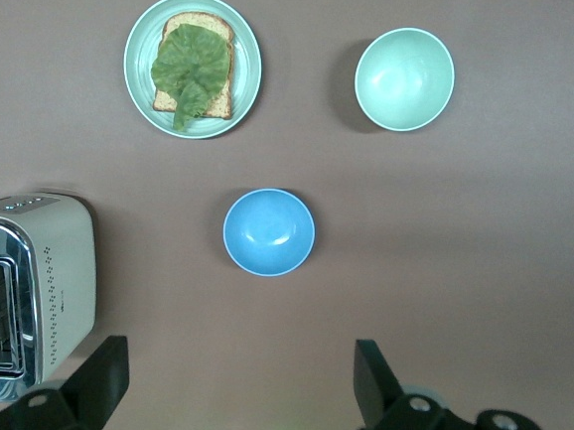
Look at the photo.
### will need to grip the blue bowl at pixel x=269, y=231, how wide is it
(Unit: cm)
About 14.2 centimetres.

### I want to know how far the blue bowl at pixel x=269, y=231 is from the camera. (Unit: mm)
About 615 millimetres.

